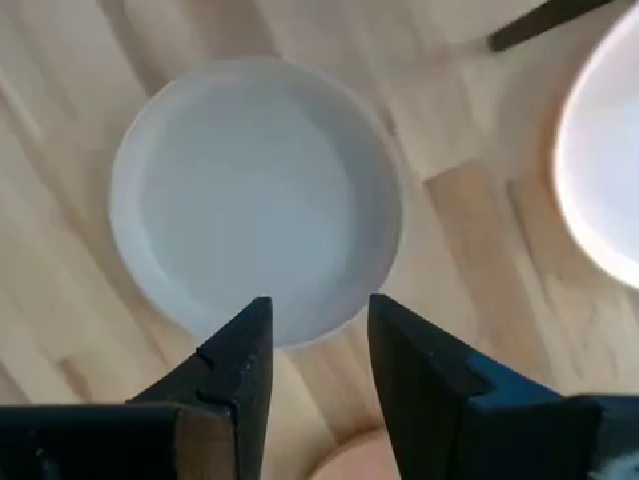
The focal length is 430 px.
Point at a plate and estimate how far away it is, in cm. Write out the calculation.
Location: (256, 200)
Opposite edges: (110, 185), (401, 216)
Span in the image = sqrt((401 - 110)**2 + (216 - 185)**2) = 293 px
Physical span ~ 19.1 cm
Distance from the camera = focal length * physical span / span in the image = 430 * 19.1 / 293 = 28.0 cm
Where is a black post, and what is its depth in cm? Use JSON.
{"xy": [539, 20], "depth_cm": 24.0}
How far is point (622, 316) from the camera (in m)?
0.282
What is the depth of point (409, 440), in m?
0.079
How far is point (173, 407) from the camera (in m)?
0.036
